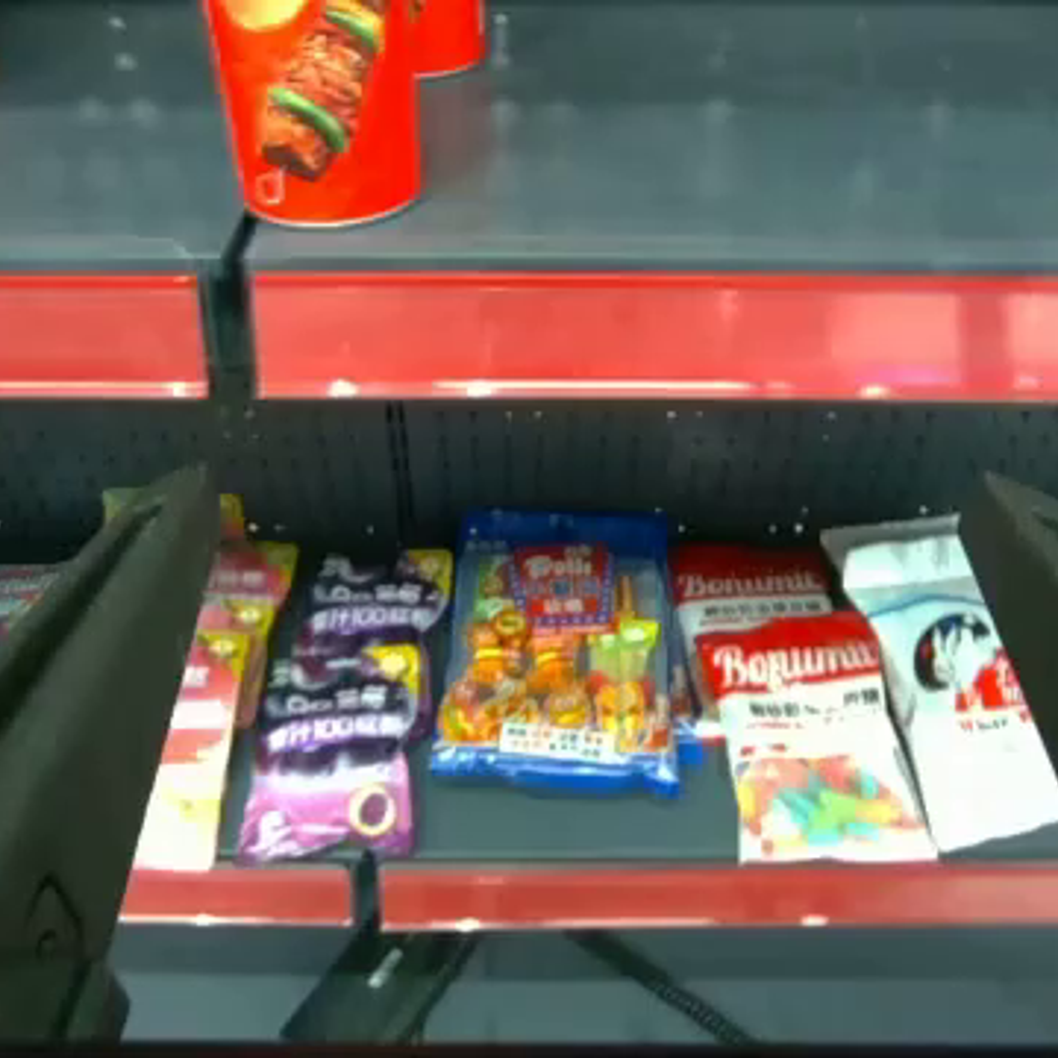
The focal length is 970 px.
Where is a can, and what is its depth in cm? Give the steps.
Position in the image: (312, 57)
Endpoints: (228, 116), (416, 104)
Apparent size = √((416 - 228)² + (116 - 104)²) = 188 px
Real size ≈ 6.2 cm
Distance from the camera = focal length · real size / apparent size = 970 · 6.2 / 188 = 32.0 cm
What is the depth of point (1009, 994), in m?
0.956
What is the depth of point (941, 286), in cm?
31.0
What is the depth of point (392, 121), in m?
0.324
